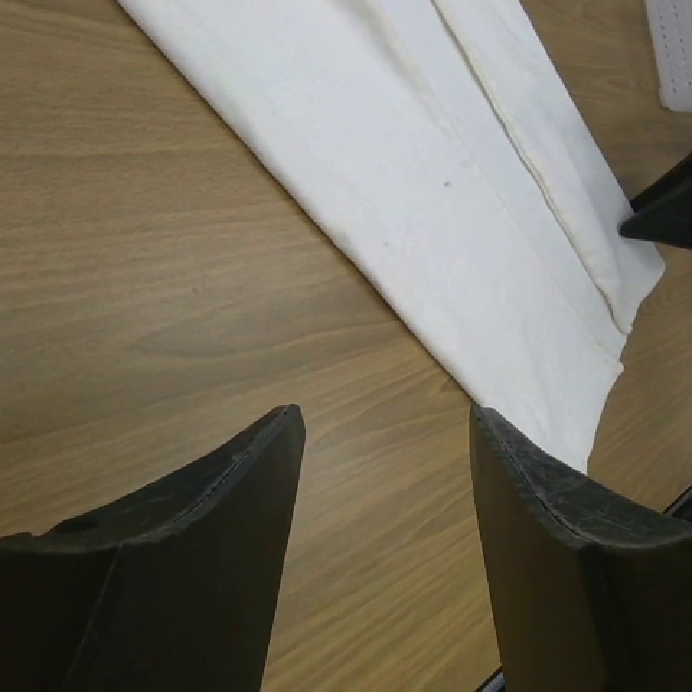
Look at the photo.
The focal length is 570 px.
Left/right offset of the white cloth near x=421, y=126 with respect to the end effector?
Answer: 15 mm right.
Where along the depth axis is the white cloth, counting from the camera?
1) 237 mm 2) 343 mm 3) 163 mm
Answer: 2)
